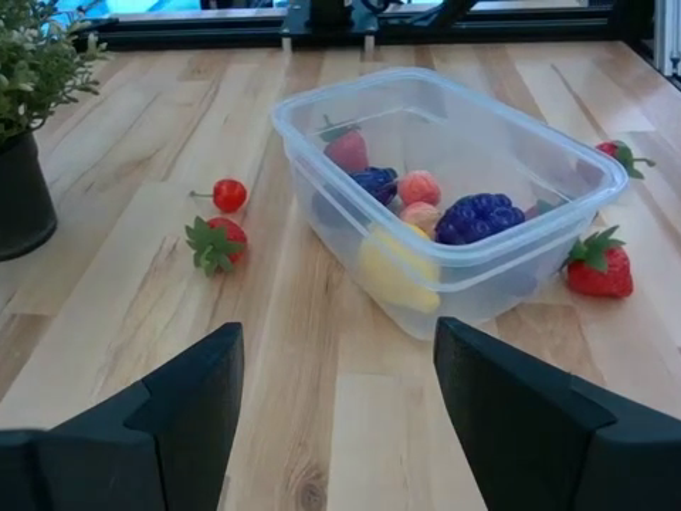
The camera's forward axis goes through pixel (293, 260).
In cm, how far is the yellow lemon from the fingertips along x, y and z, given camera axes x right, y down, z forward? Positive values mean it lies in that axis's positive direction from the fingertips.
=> [3.7, -1.0, 12.8]
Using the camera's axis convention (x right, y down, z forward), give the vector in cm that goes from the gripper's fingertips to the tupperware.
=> [8.8, -11.0, 20.7]
